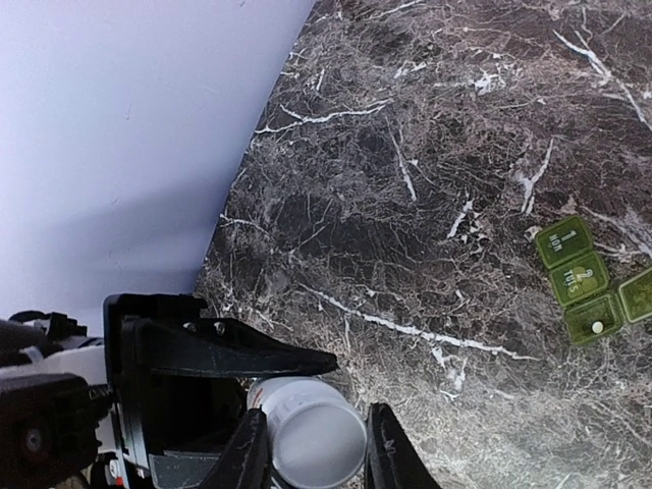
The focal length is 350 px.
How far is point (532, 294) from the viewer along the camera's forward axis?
23.2cm

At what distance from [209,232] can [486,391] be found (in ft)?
1.87

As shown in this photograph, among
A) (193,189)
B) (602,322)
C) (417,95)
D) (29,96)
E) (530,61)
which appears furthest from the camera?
(193,189)

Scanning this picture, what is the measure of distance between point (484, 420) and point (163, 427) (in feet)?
0.77

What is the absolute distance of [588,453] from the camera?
0.17 metres

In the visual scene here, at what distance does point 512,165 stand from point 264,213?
0.35m

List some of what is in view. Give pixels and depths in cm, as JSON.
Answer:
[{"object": "dark green pill box", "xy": [581, 286], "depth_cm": 18.8}]

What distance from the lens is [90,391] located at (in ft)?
0.32

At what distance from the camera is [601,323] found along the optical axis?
0.18m

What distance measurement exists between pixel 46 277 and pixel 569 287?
0.72 meters

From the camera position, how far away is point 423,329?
0.29 meters

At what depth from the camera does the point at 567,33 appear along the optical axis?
22.9 centimetres

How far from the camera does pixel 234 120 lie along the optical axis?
0.61 meters

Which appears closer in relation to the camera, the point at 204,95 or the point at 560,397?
the point at 560,397

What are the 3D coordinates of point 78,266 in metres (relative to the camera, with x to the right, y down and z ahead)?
(-0.429, 0.038, 0.530)

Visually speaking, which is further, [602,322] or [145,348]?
[602,322]

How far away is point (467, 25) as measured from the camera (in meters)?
0.32

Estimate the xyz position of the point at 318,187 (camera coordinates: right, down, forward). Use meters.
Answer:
(0.003, -0.072, 0.435)
